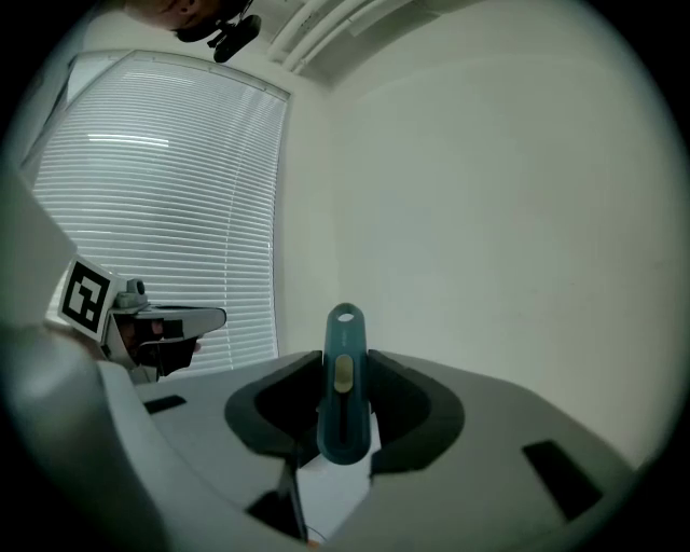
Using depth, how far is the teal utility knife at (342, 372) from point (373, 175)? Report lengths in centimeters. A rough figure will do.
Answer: About 66 cm.
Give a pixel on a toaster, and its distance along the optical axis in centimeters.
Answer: This photo doesn't show any toaster.
